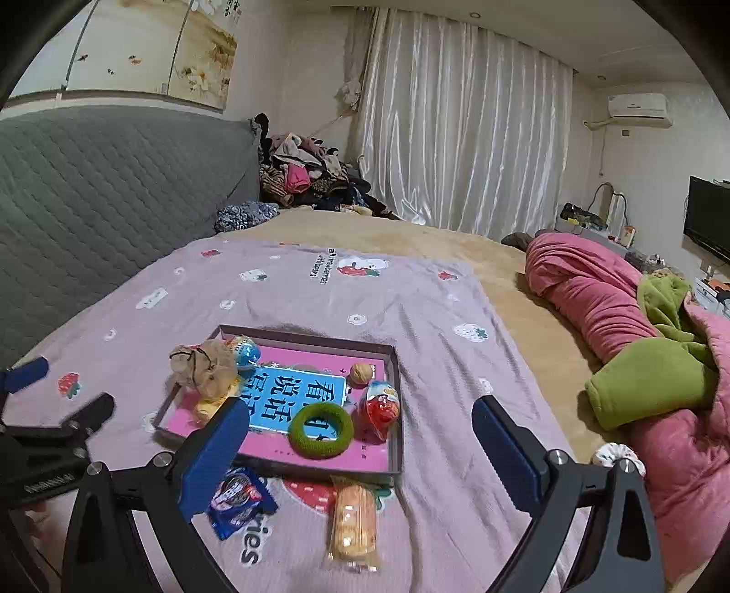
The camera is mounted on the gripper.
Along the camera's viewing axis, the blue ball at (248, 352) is 15.0 inches out.
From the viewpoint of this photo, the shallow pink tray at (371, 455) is 12.1 inches away.
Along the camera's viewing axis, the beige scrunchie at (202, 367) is 12.2 inches out.
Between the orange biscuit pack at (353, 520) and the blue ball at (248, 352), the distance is 10.6 inches.
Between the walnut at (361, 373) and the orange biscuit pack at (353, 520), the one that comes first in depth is the orange biscuit pack.
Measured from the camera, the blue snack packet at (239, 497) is 8.6 inches away.
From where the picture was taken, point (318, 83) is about 76.9 inches away.
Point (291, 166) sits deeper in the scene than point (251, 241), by 27.4 inches.
